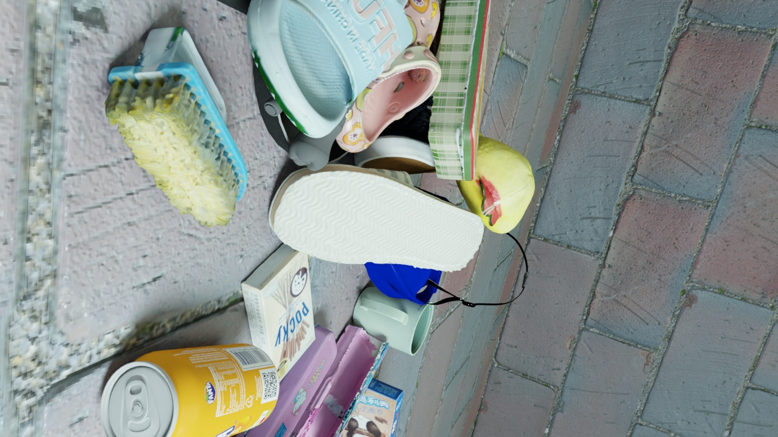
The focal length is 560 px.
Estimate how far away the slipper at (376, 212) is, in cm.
61.8
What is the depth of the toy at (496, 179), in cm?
74.2
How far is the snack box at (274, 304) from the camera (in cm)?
61.1
